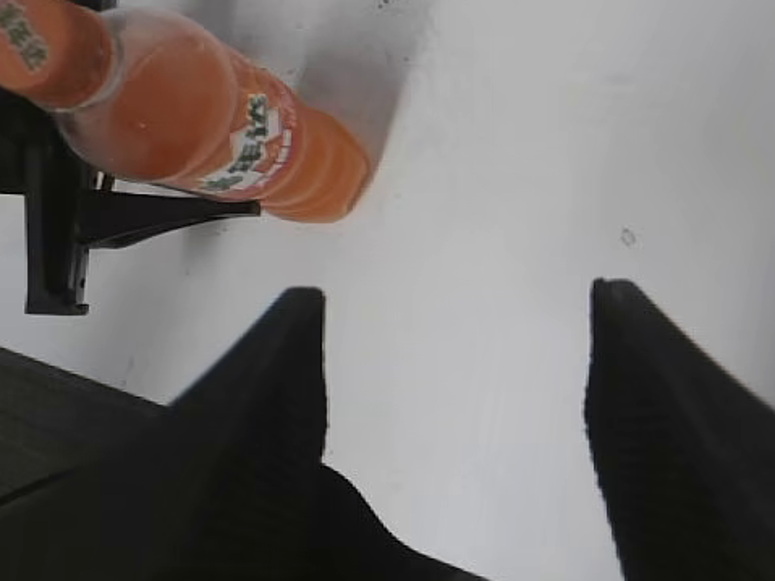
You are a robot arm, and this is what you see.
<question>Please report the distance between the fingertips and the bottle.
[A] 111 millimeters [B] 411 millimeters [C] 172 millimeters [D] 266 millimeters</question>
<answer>C</answer>
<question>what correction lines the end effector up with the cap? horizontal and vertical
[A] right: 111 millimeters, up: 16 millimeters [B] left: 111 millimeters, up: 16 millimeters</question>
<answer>B</answer>
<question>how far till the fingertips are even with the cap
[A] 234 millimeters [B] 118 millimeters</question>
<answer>B</answer>
